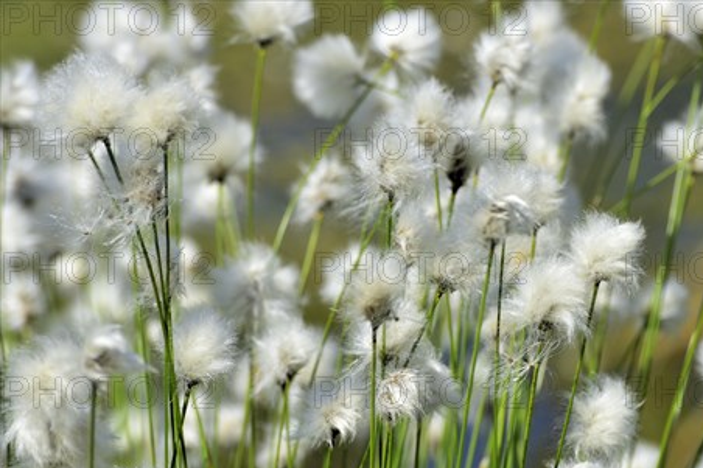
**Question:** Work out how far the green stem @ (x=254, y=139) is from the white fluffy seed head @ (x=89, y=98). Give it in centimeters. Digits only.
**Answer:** 20.9

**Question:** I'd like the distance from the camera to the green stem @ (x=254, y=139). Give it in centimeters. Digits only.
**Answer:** 86.0

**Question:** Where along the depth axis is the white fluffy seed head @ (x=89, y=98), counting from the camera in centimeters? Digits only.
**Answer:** 65.4

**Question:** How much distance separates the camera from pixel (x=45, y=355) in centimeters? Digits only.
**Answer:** 60.0

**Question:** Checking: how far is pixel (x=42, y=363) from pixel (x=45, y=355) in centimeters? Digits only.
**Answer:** 0.3

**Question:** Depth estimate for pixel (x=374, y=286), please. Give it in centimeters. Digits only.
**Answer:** 65.2

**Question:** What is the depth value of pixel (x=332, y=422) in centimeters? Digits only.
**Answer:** 67.2

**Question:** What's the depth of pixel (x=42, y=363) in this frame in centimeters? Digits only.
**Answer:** 59.9

